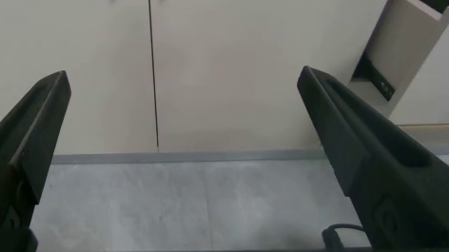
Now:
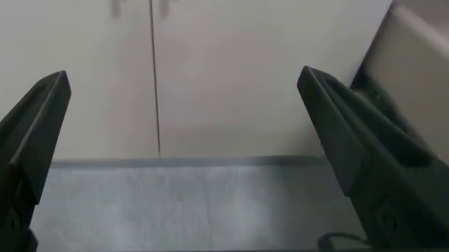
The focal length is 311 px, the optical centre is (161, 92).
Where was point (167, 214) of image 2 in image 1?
[167, 210]
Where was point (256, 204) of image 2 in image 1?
[257, 200]
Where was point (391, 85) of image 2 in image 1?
[394, 72]
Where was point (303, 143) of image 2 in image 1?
[304, 137]
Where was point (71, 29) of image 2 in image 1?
[67, 16]
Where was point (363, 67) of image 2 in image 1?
[365, 57]
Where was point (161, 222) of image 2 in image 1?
[160, 219]
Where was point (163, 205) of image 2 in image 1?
[162, 201]
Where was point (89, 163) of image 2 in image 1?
[87, 159]
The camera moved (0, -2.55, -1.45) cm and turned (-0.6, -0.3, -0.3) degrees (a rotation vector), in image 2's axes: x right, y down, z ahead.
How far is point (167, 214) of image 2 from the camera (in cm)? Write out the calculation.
In image 1: (167, 210)
Lens distortion: small
Without the rotation = (167, 210) rotated by (0.6, 0.3, 0.3) degrees = (168, 206)
Shift in y = 206 − 214 = -8 px, too small to triangulate
Depth by eye ≈ 77.3 cm
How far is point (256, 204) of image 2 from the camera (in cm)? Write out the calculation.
In image 1: (257, 200)
Lens distortion: small
Without the rotation = (257, 200) rotated by (0.6, 0.3, 0.3) degrees = (258, 197)
Shift in y = 197 − 204 = -7 px, too small to triangulate
Depth by eye ≈ 78.6 cm
